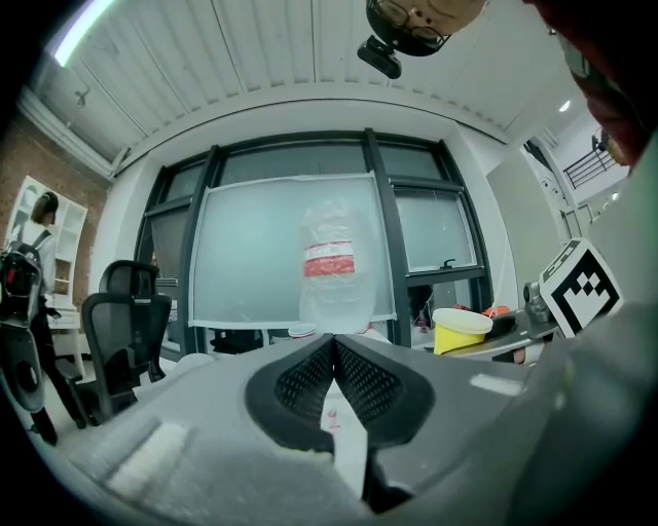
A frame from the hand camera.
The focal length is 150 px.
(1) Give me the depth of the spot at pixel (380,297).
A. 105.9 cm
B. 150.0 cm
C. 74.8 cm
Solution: A
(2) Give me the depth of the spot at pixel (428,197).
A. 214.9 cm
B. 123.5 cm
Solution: B
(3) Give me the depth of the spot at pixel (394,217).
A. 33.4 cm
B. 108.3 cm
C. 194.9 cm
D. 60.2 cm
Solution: B
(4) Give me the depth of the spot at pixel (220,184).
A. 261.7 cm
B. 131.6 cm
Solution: B
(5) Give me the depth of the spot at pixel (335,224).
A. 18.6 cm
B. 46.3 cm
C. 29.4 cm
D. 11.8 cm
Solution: B
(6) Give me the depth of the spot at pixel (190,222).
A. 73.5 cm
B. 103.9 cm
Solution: B
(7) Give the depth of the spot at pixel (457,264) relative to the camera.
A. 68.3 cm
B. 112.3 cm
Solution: B
